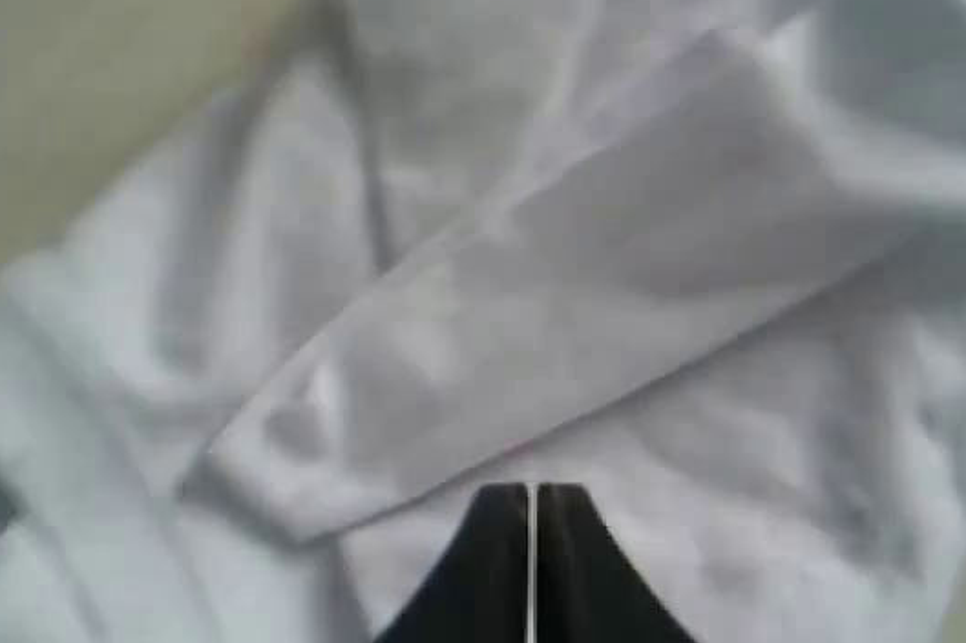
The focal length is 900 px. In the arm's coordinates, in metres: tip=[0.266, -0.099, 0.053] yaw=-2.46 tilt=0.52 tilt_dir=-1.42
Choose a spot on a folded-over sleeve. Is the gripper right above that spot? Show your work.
Folded-over sleeve: pixel (552, 305)
Spot straight below the gripper: (443, 491)
Error right in the picture ≈ 0.024 m
Error up in the picture ≈ 0.040 m
Picture right, in the arm's axes = (cos(yaw), sin(yaw)) = (cos(-2.46), sin(-2.46)) = (-0.777, -0.630)
Picture up, in the arm's axes = (-sin(yaw), cos(yaw)) = (0.630, -0.777)
Move = error right × picture right + error up × picture up = 0.024 × (-0.777, -0.630) + 0.040 × (0.630, -0.777) = (0.007, -0.046) m
New position = tip + move = (0.266, -0.099) + (0.007, -0.046) = (0.273, -0.145) m
Length of the move = √(0.007² + (-0.046)²) = 0.047 m
Lined up (within 0.02 m)? 0.047 ≥ 0.02, so no
